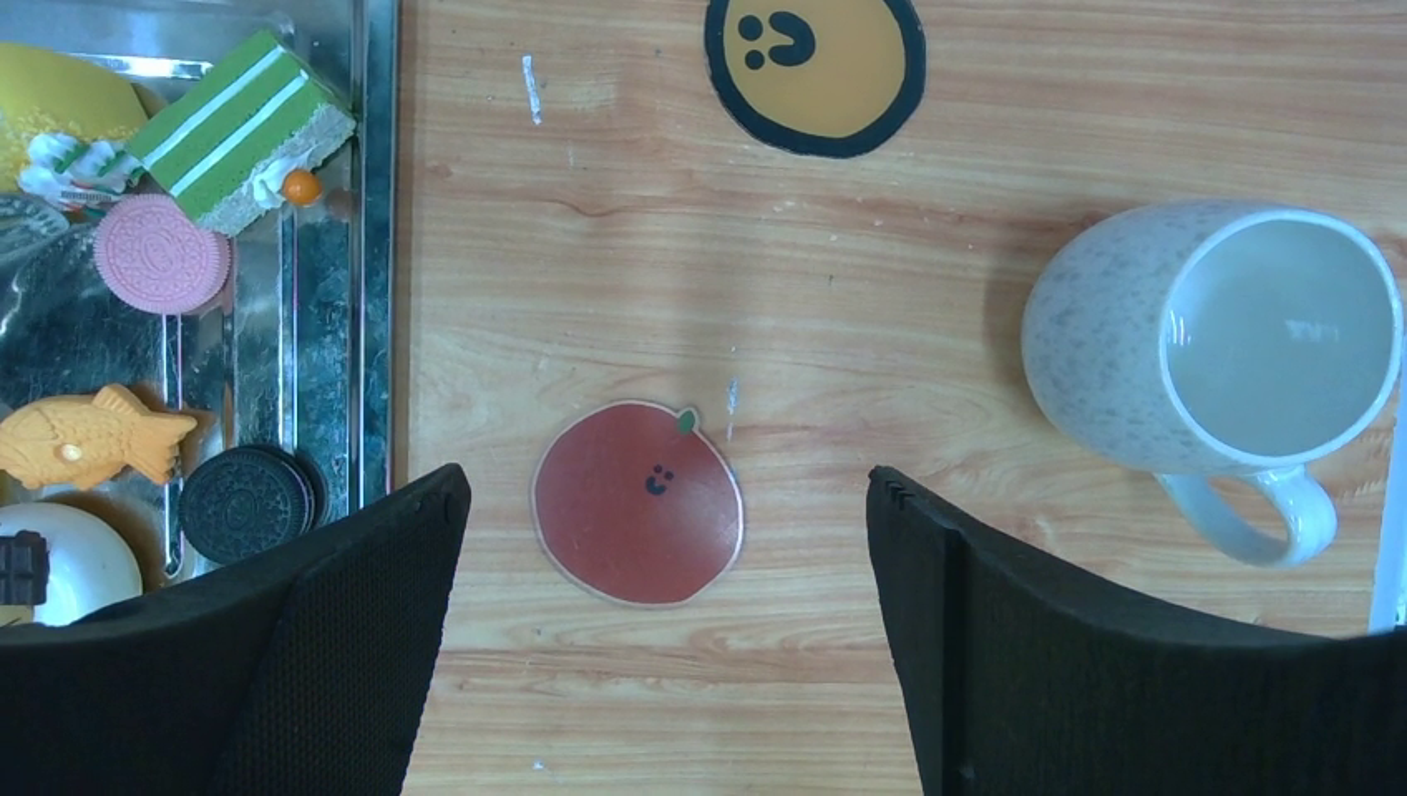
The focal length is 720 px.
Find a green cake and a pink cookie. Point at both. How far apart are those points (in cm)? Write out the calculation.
Green cake: pixel (261, 123), depth: about 24.3 cm
Pink cookie: pixel (163, 257), depth: about 26.4 cm
Difference across the image: about 6.5 cm
Depth difference = 26.4 - 24.3 = 2.1 cm
Distance = sqrt(difference across the image^2 + depth difference^2) = sqrt(6.5^2 + 2.1^2) = 6.8 cm
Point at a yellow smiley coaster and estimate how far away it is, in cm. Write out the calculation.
Position in the image: (818, 62)
Edges: (712, 78), (925, 78)
Size in pixels = 925 - 712 = 213 px
Real size: about 8.5 cm
Depth = focal length * real size / size in pixels = 720 * 8.5 / 213 = 28.7 cm
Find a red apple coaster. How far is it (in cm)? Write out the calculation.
Position in the image: (637, 496)
Edges: (582, 420), (691, 596)
Size in pixels = sqrt((691 - 582)^2 + (596 - 420)^2) = 207 px
Real size: about 8.6 cm
Depth = focal length * real size / size in pixels = 720 * 8.6 / 207 = 29.9 cm
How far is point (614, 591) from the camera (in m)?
0.293
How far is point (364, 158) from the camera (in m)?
0.267
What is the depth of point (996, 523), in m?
0.302
